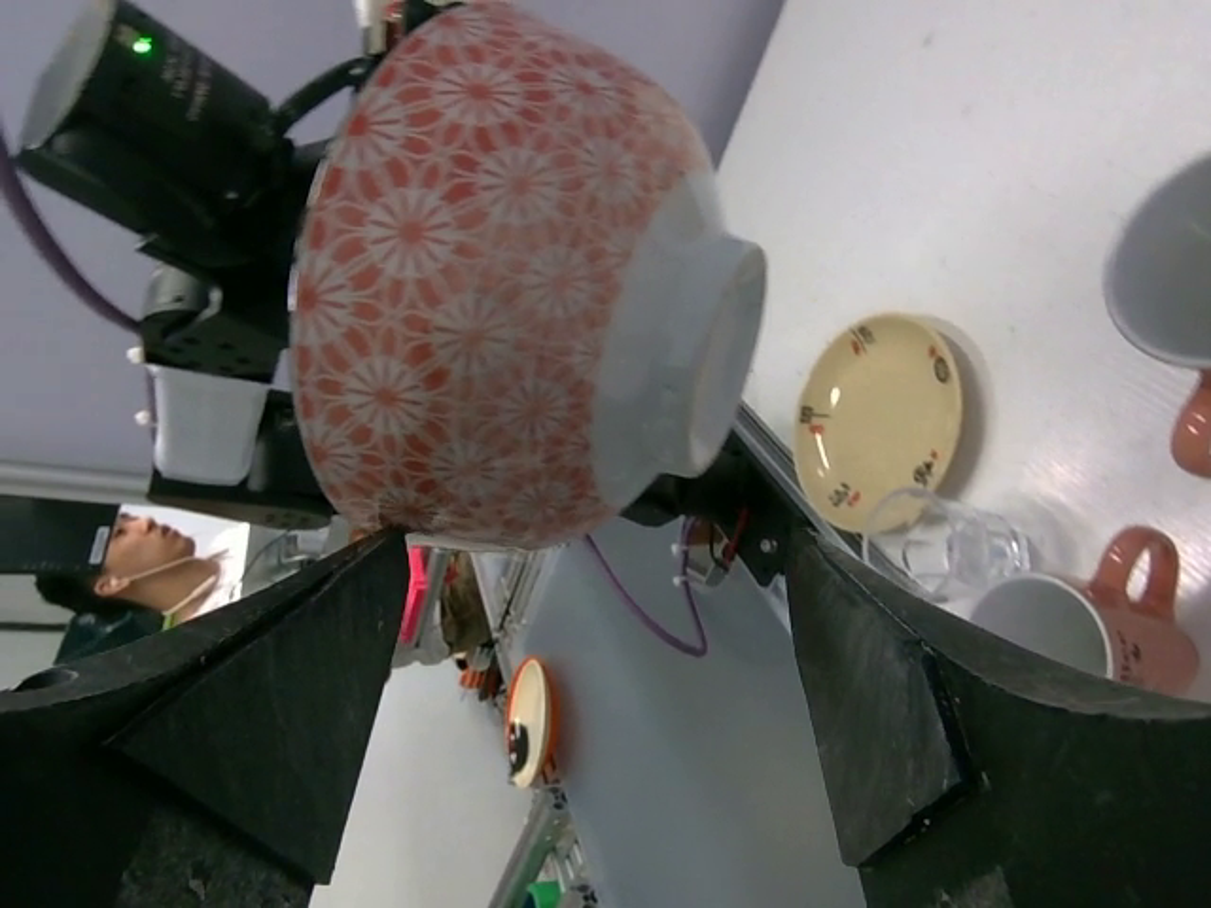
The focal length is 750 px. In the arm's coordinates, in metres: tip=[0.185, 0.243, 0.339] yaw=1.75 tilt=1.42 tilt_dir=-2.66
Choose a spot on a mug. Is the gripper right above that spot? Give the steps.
Mug: pixel (1104, 632)
Spot straight below the gripper: (593, 541)
Offset right in the picture: about -0.045 m (measured parallel to the ground, though from here the point appears right of the landing spot)
Offset up in the picture: about -0.002 m
Picture right, in the arm's axes = (cos(yaw), sin(yaw)) = (cos(1.75), sin(1.75)) = (-0.178, 0.984)
Picture up, in the arm's axes = (-sin(yaw), cos(yaw)) = (-0.984, -0.178)
Move = offset right * picture right + offset up * picture up = -0.045 * (-0.178, 0.984) + (-0.002) * (-0.984, -0.178) = (0.010, -0.044) m
New position = tip + move = (0.185, 0.243) + (0.010, -0.044) = (0.195, 0.199) m
Distance to move = sqrt(0.010^2 + (-0.044)^2) = 0.045 m
Lined up (within 0.02 m)? 0.045 >= 0.02, so no
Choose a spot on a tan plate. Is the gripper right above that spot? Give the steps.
Tan plate: pixel (880, 401)
Spot straight below the gripper: (593, 541)
Offset right in the picture: about -0.210 m (measured parallel to the ground, though from here the point appears right of the landing spot)
Offset up in the picture: about 0.177 m
Picture right, in the arm's axes = (cos(yaw), sin(yaw)) = (cos(1.75), sin(1.75)) = (-0.178, 0.984)
Picture up, in the arm's axes = (-sin(yaw), cos(yaw)) = (-0.984, -0.178)
Move = offset right * picture right + offset up * picture up = -0.210 * (-0.178, 0.984) + 0.177 * (-0.984, -0.178) = (-0.137, -0.238) m
New position = tip + move = (0.185, 0.243) + (-0.137, -0.238) = (0.048, 0.005) m
Distance to move = sqrt((-0.137)^2 + (-0.238)^2) = 0.275 m
Lined up (within 0.02 m)? 0.275 >= 0.02, so no
